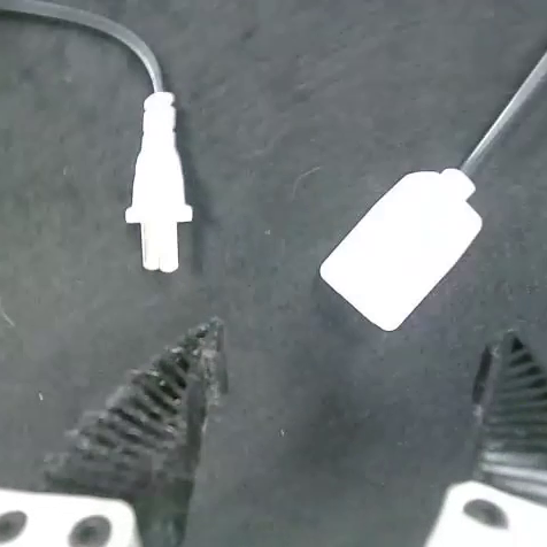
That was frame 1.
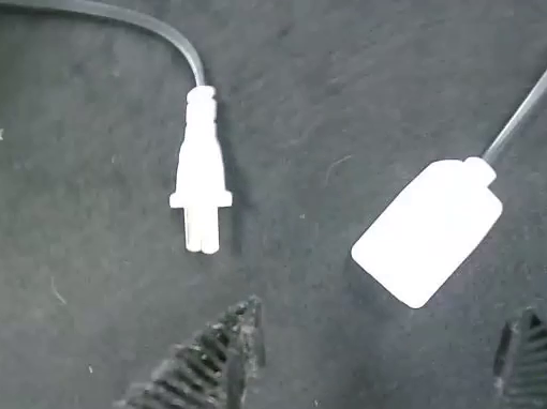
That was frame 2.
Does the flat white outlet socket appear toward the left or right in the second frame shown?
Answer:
right
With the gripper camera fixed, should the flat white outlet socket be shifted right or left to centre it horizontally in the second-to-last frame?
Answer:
left
